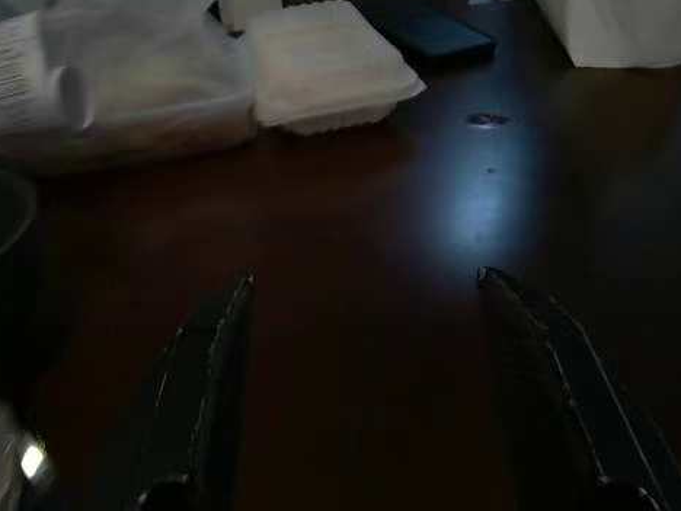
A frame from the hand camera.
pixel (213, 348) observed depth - 8.3 centimeters
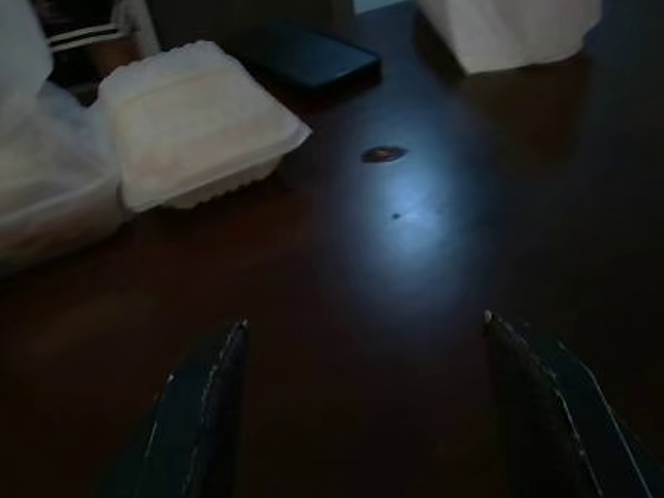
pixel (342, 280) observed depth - 31.6 centimeters
